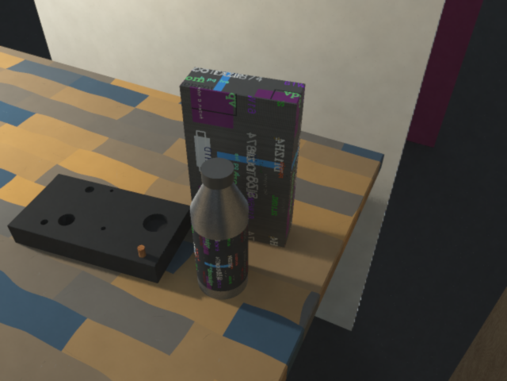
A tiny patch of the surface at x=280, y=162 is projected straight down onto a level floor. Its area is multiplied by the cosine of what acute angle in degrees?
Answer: about 90 deg
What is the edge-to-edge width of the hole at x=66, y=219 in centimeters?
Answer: about 2.0cm
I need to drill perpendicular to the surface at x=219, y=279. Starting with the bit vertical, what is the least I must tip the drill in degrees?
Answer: about 90 deg
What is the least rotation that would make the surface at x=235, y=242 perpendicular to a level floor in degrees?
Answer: about 0 deg
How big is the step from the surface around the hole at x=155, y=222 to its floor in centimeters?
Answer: about 1.0cm
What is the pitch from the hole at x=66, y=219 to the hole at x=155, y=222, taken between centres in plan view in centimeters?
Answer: about 10.6cm
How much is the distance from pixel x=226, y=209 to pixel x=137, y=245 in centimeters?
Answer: about 14.9cm
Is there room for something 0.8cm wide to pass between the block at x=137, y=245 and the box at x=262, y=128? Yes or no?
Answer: no
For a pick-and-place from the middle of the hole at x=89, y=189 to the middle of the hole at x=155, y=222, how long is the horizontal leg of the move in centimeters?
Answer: about 10.9cm
